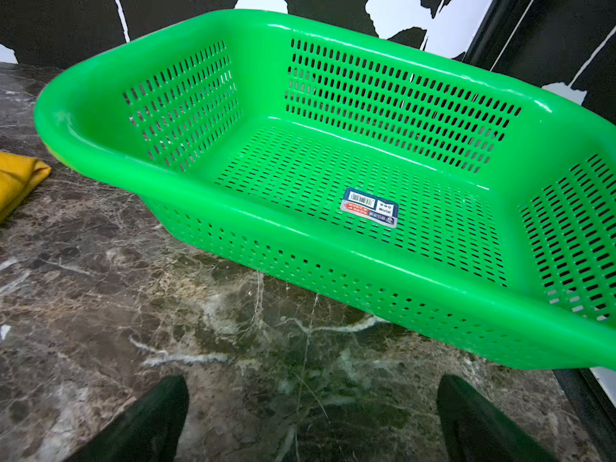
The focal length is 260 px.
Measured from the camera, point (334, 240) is 105 millimeters away.
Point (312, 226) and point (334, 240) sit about 10 millimeters from each other.
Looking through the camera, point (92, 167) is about 115 millimeters away.
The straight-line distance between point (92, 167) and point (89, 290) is 101 millimeters.
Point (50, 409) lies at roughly 134 millimeters from the camera.
